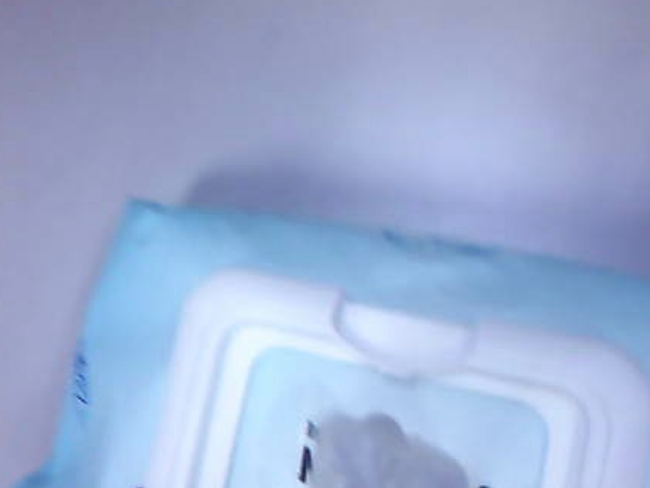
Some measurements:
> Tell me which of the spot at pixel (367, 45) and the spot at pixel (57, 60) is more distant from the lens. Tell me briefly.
The spot at pixel (57, 60) sits farther back.
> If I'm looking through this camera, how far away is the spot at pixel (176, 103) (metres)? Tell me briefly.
The spot at pixel (176, 103) sits about 0.274 metres away.
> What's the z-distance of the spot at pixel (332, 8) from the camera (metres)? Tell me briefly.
I'd estimate 0.260 metres.
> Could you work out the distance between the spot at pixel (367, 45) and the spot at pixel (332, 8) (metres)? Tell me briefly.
It's about 0.022 metres.
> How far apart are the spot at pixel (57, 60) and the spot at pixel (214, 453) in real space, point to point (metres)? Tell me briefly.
roughly 0.193 metres
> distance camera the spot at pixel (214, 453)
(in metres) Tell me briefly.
It's roughly 0.178 metres from the lens.
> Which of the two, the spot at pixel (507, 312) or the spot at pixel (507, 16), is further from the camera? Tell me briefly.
The spot at pixel (507, 16) sits farther back.
